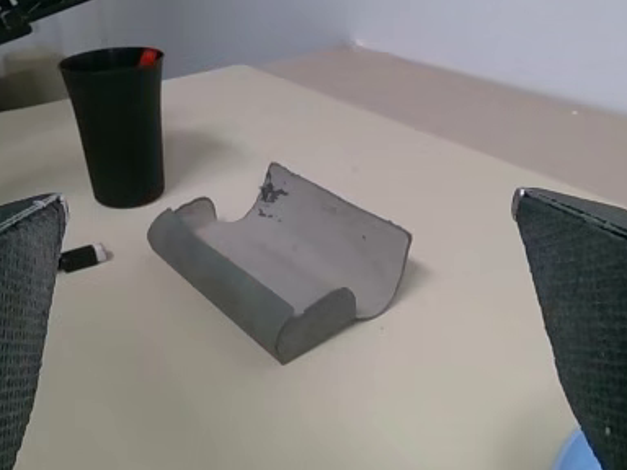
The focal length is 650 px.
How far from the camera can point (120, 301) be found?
15.37 inches

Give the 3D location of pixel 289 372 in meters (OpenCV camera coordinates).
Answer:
(-0.013, 0.071, 0.342)

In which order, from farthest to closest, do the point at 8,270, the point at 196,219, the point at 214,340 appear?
the point at 196,219, the point at 214,340, the point at 8,270

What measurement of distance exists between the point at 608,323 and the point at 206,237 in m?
0.387

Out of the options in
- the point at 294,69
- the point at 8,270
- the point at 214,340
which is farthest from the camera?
the point at 294,69

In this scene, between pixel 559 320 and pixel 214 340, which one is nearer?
pixel 559 320

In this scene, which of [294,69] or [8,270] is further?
[294,69]

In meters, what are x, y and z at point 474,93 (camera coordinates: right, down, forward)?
(0.185, -0.164, 0.760)

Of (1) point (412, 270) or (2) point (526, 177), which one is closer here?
(1) point (412, 270)

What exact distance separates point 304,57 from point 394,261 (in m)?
0.575

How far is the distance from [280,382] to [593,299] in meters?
0.264

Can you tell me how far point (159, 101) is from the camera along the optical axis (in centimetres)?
48.2

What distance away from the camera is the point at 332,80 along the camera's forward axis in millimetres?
802

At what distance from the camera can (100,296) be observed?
39.5 cm

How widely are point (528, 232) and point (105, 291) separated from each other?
34.1cm

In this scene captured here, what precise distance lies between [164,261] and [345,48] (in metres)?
0.614

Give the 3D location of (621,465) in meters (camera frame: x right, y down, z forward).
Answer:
(0.035, 0.026, 0.080)

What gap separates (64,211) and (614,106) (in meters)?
0.713

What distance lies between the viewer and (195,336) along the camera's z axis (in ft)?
1.191

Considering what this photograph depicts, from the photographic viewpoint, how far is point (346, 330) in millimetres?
373

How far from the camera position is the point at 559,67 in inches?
29.04

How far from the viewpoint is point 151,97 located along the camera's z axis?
18.34 inches

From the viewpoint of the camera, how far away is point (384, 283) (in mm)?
393
